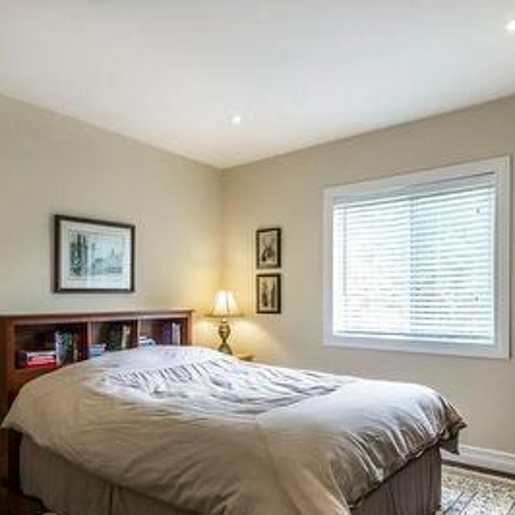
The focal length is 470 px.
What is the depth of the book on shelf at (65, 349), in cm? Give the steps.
Opposite edges: (66, 330), (66, 364)
Actual size ≈ 23.7 cm
Size in the image = 364 − 330 = 34 px
Distance from the camera = focal length × actual size ÷ size in the image = 470 × 23.7 ÷ 34 = 327.6 cm
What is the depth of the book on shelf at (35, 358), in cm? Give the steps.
Opposite edges: (17, 359), (57, 358)
Actual size ≈ 26.5 cm
Size in the image = √((57 − 17)² + (359 − 358)²) = 40 px
Distance from the camera = focal length × actual size ÷ size in the image = 470 × 26.5 ÷ 40 = 311.4 cm
